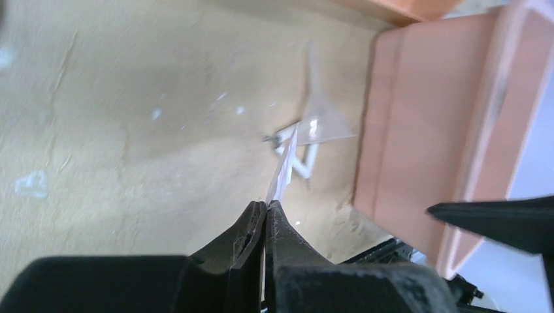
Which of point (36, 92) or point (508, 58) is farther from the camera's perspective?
point (508, 58)

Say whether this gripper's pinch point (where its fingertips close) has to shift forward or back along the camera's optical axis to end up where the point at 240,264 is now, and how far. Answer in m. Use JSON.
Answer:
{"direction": "back", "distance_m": 0.081}

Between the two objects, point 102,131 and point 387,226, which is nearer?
point 102,131

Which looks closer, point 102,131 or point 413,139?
point 102,131

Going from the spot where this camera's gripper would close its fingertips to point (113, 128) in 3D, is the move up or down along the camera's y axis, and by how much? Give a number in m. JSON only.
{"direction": "up", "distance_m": 0.045}

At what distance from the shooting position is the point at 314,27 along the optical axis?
0.906ft

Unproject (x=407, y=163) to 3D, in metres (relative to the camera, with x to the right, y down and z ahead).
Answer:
(0.144, 0.005, 0.318)

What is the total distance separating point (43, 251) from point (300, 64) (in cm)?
25.0

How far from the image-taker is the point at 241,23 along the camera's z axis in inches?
8.88

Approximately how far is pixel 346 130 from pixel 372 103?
0.154 ft

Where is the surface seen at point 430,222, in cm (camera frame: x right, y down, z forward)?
(16.2, 6.9, 30.3)

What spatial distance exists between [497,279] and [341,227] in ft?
1.697

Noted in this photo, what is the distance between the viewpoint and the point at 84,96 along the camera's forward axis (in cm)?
17.2

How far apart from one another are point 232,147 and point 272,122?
0.049m

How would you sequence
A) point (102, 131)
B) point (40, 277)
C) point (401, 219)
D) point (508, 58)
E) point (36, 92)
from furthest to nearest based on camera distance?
point (401, 219) → point (508, 58) → point (102, 131) → point (36, 92) → point (40, 277)

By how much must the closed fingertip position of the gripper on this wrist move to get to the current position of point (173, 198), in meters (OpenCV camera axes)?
(-0.081, 0.007, 0.081)

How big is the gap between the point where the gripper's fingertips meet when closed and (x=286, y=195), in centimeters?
16.8

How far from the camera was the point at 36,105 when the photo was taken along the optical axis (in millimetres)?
159

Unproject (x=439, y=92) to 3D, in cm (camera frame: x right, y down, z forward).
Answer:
(15.7, -6.6, 27.6)

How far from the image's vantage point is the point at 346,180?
386 millimetres

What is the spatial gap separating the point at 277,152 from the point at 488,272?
68.8cm

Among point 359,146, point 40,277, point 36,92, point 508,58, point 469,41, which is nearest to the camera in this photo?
point 40,277

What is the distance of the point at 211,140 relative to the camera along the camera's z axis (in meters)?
0.237

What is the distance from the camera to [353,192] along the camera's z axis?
16.01 inches

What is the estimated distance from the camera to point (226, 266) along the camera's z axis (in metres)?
0.067

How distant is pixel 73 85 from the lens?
167 mm

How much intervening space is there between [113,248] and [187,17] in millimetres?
178
